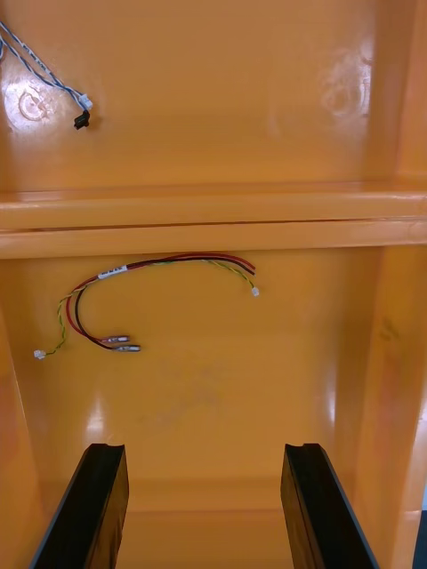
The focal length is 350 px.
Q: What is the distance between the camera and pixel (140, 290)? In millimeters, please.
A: Looks like 276 millimeters.
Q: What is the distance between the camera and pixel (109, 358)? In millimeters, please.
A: Looks like 292 millimeters.
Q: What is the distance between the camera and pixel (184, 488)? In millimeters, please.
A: Looks like 333 millimeters.
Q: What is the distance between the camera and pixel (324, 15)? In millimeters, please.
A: Looks like 223 millimeters.
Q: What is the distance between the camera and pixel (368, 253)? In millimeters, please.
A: Looks like 270 millimeters.
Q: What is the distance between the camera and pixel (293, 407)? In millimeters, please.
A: Looks like 309 millimeters.
